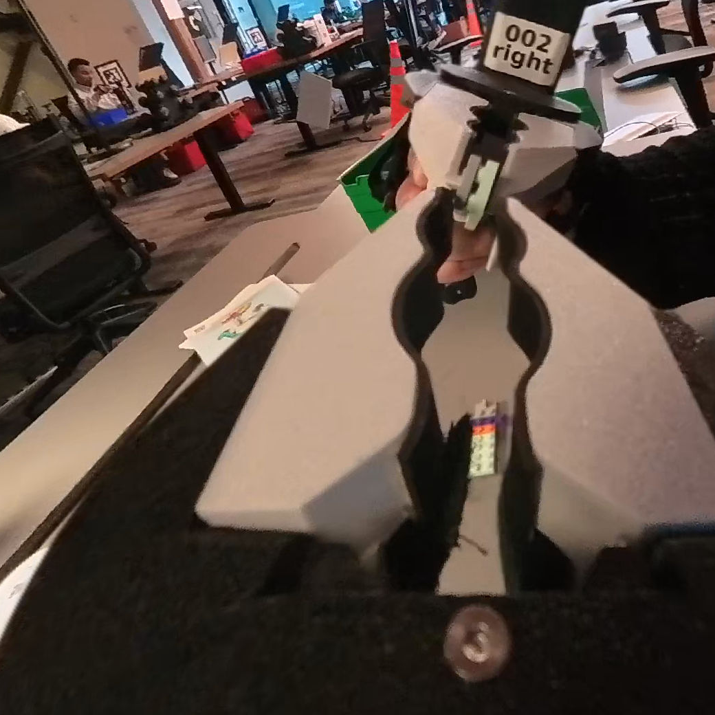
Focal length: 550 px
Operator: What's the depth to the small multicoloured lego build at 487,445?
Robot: Depth: 39.1cm.
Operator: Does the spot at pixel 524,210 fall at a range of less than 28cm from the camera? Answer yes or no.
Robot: yes
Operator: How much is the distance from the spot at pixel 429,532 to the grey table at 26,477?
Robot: 43.0cm or so.
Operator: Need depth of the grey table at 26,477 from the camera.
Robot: It's 62.0cm away.
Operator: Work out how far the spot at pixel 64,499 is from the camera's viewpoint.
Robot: That's 56.2cm.
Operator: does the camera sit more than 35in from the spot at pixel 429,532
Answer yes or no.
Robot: no
